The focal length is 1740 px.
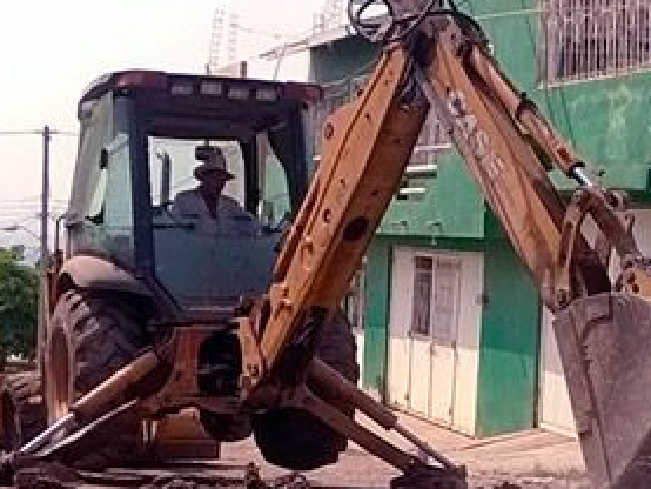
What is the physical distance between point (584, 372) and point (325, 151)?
2887mm

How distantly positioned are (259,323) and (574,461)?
6598 mm

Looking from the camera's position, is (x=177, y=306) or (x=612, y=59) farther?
(x=612, y=59)

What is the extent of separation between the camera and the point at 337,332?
11.8 meters

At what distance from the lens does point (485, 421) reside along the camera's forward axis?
20.7 meters

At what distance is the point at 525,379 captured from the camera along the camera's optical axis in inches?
776

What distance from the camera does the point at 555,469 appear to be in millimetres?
15467

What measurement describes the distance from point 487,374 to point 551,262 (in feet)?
43.5

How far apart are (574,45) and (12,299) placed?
59.5 feet

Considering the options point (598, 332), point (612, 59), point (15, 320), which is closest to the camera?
point (598, 332)

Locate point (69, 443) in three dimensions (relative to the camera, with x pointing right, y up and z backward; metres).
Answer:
(-1.59, -1.23, -10.76)

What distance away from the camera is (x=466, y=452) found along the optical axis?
60.7 feet

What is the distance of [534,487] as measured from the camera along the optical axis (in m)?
10.3

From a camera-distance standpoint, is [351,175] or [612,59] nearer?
[351,175]

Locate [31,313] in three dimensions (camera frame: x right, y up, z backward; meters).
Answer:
(-5.75, -1.36, -33.92)

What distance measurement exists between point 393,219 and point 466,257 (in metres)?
2.22

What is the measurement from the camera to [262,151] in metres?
12.1

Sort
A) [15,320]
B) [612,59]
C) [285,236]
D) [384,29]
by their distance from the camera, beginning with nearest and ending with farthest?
[384,29], [285,236], [612,59], [15,320]

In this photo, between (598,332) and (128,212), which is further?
(128,212)

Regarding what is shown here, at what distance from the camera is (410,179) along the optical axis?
23.5 m

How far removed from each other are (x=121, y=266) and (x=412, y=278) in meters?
12.9

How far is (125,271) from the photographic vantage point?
11.2 meters

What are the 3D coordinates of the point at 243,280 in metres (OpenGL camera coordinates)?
(-0.54, -0.24, -11.46)
